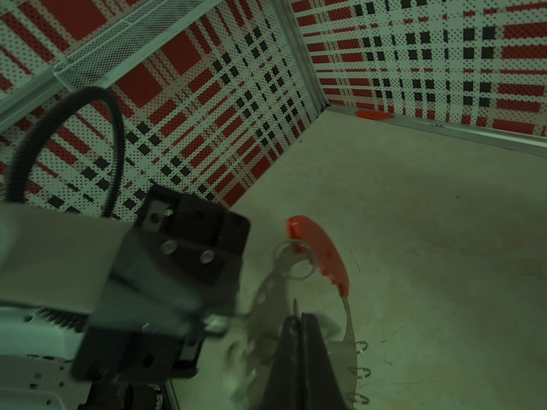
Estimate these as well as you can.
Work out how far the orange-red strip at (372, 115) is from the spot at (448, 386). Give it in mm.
Around 590 millimetres
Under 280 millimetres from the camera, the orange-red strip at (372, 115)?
No
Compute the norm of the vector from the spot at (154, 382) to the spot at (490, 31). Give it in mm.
Around 606 millimetres
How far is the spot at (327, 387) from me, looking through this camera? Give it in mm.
Around 64 millimetres
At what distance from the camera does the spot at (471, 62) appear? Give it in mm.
Around 433 millimetres
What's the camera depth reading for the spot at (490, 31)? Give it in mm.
Around 377 millimetres
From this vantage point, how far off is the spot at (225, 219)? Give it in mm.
Around 176 millimetres
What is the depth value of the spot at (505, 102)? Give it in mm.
Around 440 millimetres
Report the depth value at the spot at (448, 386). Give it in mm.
Around 303 millimetres
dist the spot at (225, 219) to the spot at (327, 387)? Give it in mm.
Around 125 millimetres
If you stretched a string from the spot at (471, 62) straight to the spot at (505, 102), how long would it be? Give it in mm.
Around 100 millimetres
